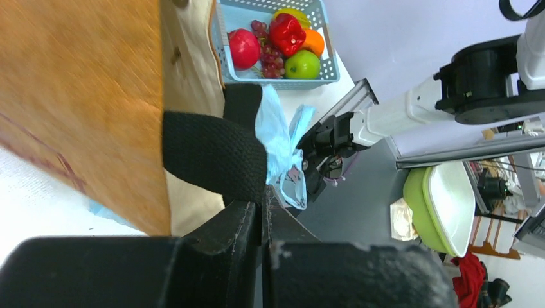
> Give me the width of the red pepper at (286, 32), please.
a) 82 millimetres
b) 163 millimetres
a)
> The red pepper at (286, 32) — depth?
a) 574 millimetres
b) 337 millimetres
c) 978 millimetres
d) 198 millimetres
a)
> Let me check the distance from the red pepper at (286, 32) to the red fruit at (243, 40).
a) 103 millimetres
b) 191 millimetres
a)
> I want to know how far the light blue perforated plastic basket at (235, 14) is from the camera.
a) 609 millimetres
b) 299 millimetres
a)
